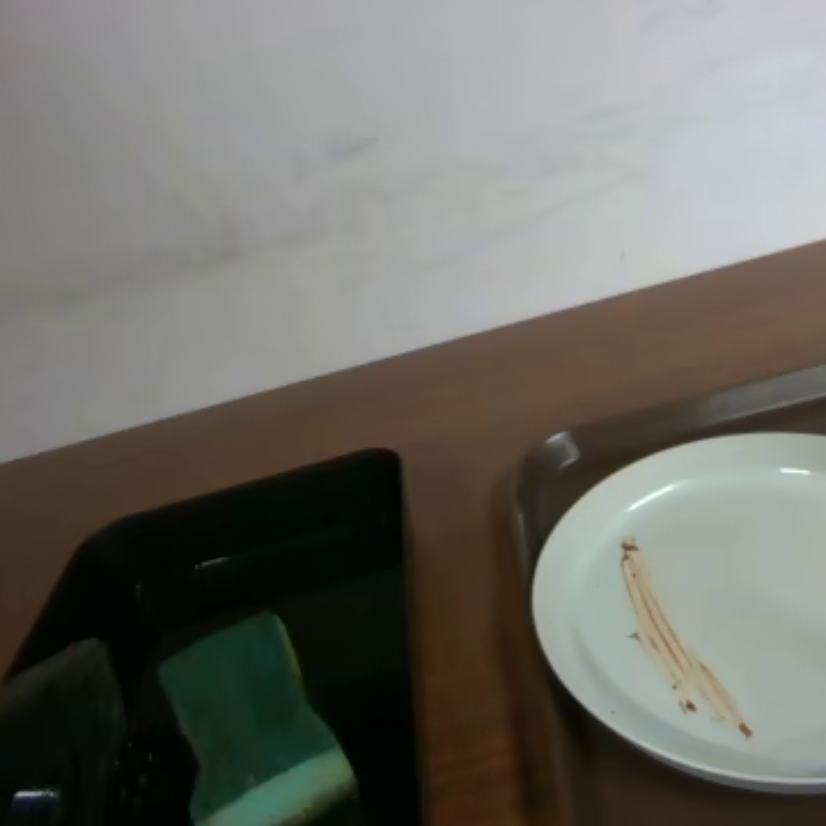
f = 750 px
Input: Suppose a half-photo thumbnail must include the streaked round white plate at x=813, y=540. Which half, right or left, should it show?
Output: Right.
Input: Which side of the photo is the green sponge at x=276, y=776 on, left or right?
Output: Left.
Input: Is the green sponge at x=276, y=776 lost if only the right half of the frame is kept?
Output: Yes.
